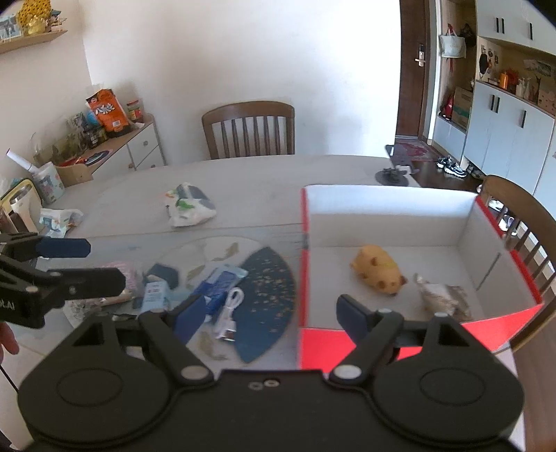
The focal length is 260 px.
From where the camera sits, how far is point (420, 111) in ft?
8.16

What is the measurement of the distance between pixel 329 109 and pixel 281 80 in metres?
0.28

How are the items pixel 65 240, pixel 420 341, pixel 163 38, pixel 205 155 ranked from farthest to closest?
1. pixel 205 155
2. pixel 163 38
3. pixel 65 240
4. pixel 420 341

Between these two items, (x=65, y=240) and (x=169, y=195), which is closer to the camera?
(x=65, y=240)

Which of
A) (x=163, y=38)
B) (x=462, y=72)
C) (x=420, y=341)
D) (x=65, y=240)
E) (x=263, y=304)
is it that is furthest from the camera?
(x=462, y=72)

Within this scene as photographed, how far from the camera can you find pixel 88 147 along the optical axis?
952 millimetres

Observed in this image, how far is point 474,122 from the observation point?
167.4 cm

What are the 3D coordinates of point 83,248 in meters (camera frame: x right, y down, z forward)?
(-0.179, 0.010, 0.198)

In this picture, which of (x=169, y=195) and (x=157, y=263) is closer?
(x=157, y=263)

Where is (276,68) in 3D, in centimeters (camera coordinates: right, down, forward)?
(2.0, -79.3, 103.2)

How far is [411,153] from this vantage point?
238.1cm

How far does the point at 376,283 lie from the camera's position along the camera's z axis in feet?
1.01

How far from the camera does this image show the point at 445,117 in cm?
215.3

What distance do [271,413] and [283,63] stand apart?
1.29m

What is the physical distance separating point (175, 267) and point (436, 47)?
3.19 m

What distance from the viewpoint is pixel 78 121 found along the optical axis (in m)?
0.92

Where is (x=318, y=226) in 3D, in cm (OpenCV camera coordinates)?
(6.7, -1.6, 37.6)

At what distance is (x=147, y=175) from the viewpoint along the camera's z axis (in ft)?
2.22

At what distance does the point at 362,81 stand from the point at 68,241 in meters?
1.31

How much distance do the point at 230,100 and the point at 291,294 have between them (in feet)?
3.68

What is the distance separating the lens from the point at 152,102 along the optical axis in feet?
3.67

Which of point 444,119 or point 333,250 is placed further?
point 444,119

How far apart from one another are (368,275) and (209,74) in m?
1.19
